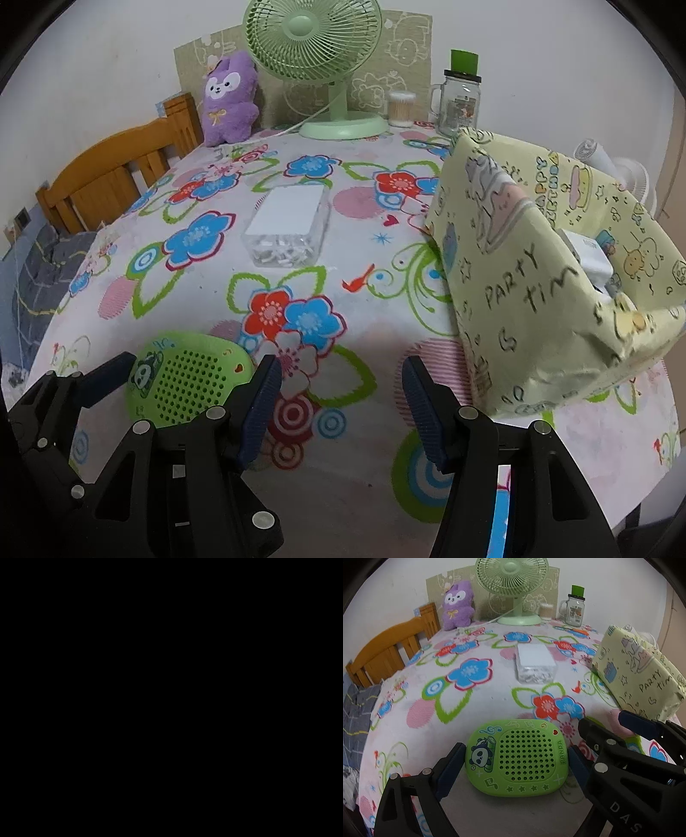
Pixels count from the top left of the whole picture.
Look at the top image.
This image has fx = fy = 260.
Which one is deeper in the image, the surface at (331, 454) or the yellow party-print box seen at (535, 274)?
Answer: the surface at (331, 454)
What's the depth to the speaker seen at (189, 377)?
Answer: 13.0 cm
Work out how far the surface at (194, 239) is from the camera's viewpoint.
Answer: 23.5 cm
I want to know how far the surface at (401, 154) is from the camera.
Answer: 34.3 cm
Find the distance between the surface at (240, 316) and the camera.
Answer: 17.3 cm
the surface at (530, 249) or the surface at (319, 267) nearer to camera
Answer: the surface at (530, 249)
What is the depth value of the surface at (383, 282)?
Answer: 18.5 cm
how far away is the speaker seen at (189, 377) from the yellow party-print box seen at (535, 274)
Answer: 17.3 cm
